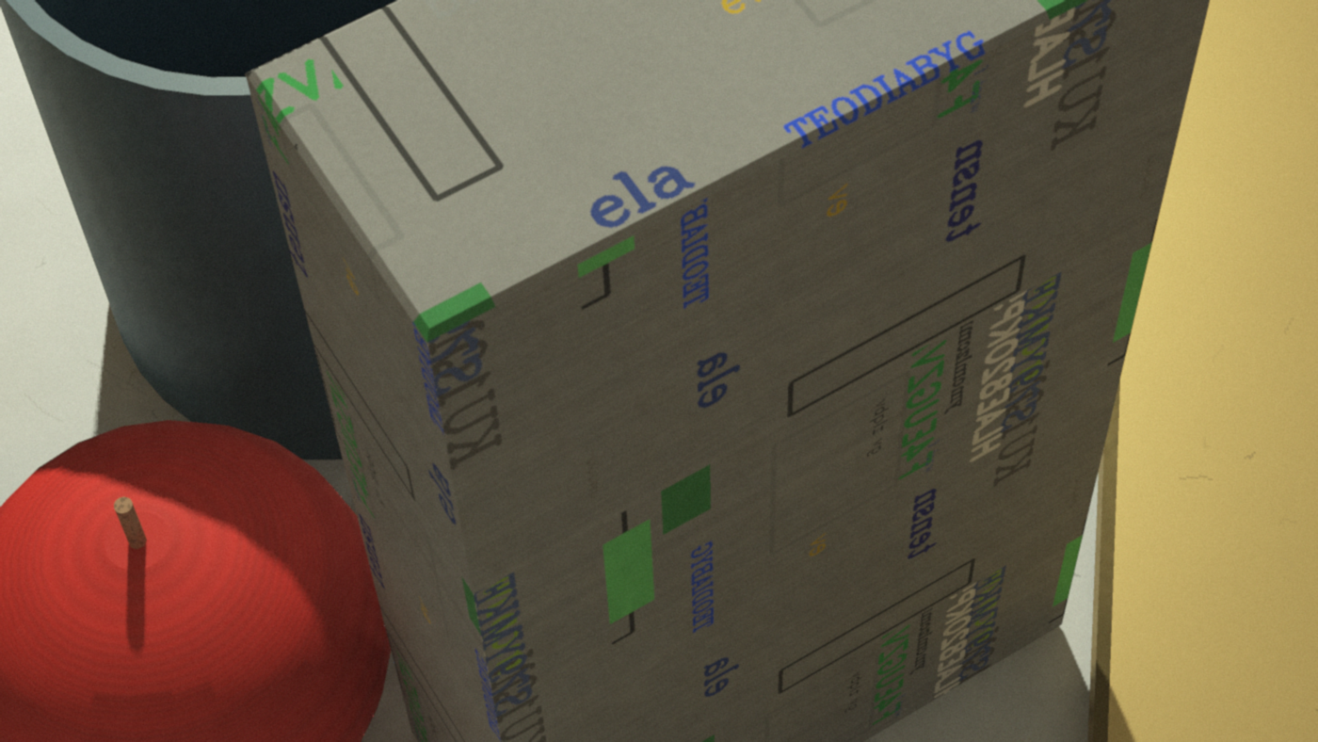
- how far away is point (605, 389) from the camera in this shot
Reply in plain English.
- Approximately 27.7 cm.
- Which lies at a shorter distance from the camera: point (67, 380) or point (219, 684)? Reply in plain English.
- Point (219, 684) is closer to the camera.
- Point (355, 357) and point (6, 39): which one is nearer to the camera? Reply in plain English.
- Point (355, 357), by the look of it.
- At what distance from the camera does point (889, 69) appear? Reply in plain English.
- Roughly 26.6 cm from the viewpoint.
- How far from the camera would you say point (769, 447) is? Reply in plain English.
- 31.0 cm from the camera.
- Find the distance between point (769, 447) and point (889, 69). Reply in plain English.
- They're about 5.9 cm apart.
